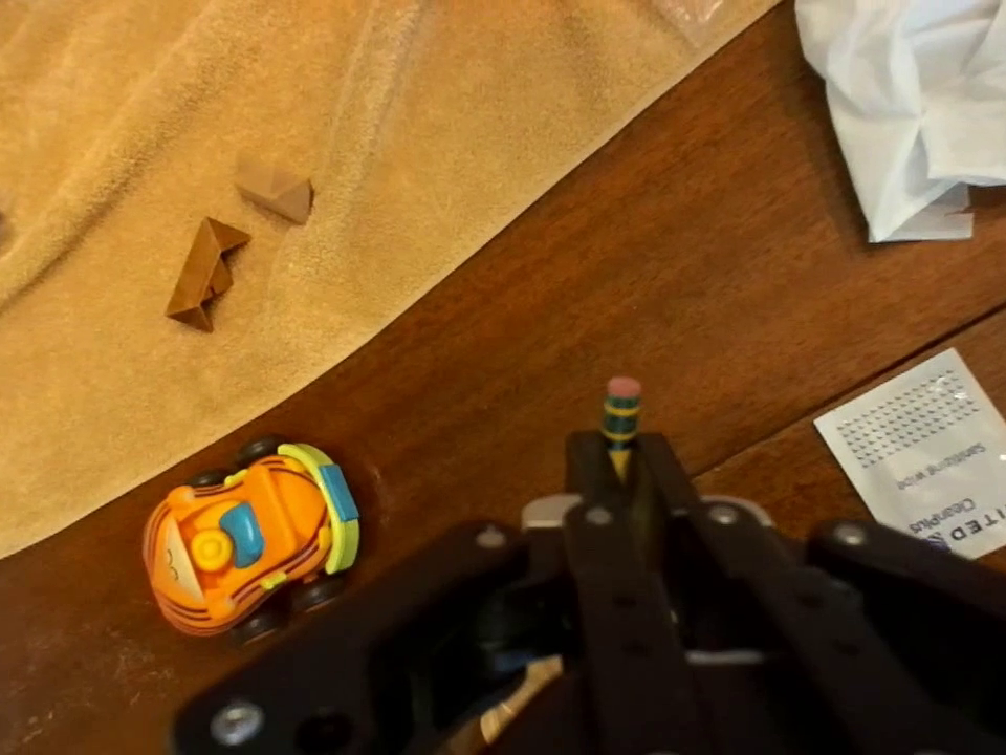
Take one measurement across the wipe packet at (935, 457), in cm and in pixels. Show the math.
Actual span ≈ 8.0 cm
Edge pixels: (885, 381), (996, 549)
Span in the image = √((996 − 885)² + (549 − 381)²) = 201 px
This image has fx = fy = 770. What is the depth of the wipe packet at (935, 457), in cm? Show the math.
Distance = focal length × actual span ÷ span in the image = 770 × 8.0 ÷ 201 = 30.6 cm
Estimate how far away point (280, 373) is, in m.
0.445
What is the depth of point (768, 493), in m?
0.351
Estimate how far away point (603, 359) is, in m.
0.384
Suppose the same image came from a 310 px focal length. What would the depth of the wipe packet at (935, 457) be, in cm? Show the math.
Distance = focal length × actual span ÷ span in the image = 310 × 8.0 ÷ 201 = 12.3 cm
